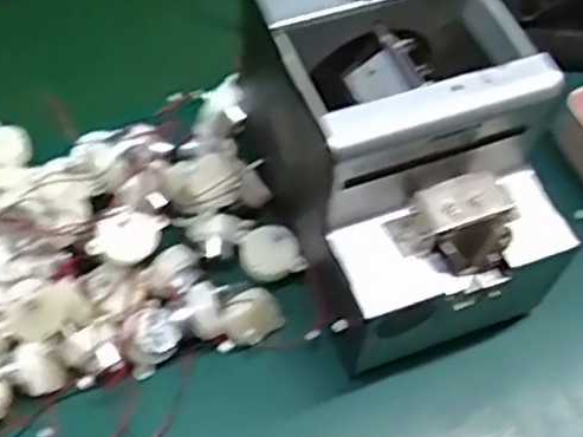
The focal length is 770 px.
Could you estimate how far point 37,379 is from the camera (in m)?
0.41

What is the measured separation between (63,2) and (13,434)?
42.3 cm

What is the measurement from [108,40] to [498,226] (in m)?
0.45

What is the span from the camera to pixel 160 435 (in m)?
0.42

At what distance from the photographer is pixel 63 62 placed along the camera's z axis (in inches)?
28.08

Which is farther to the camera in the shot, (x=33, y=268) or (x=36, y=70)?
(x=36, y=70)

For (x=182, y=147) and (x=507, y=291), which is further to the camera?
(x=182, y=147)

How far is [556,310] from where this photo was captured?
1.527 feet

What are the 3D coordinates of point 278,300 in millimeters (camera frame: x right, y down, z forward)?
(-8, 50, 461)

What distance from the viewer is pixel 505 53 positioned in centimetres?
40.9

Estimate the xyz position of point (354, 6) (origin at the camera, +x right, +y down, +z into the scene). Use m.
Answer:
(0.032, -0.108, 0.398)

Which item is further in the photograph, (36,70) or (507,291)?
(36,70)

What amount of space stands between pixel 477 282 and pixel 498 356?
0.07 meters

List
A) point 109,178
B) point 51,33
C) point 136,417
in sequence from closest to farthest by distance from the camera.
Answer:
1. point 136,417
2. point 109,178
3. point 51,33

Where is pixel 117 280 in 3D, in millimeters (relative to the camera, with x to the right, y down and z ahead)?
(-100, 36, 441)

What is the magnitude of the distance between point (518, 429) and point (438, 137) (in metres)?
0.18

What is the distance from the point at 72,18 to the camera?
0.70 m

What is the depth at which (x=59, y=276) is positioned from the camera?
447 mm

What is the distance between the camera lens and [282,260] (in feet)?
1.50

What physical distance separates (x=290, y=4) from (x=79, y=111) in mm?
381

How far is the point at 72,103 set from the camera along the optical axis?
72.2cm

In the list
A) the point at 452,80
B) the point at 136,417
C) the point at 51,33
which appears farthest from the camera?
the point at 51,33

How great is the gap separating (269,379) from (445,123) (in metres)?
0.18
